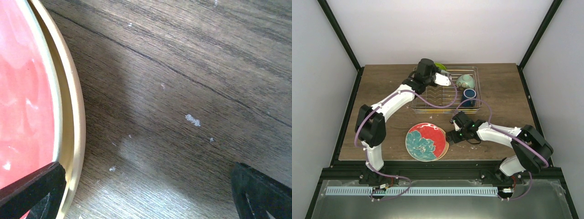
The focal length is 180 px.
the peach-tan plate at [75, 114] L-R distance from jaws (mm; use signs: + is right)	-36
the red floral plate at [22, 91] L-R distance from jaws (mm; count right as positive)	-83
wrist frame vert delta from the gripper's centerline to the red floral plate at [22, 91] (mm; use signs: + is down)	-32
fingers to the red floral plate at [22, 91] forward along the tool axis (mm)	39
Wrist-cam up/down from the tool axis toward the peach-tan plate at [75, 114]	up
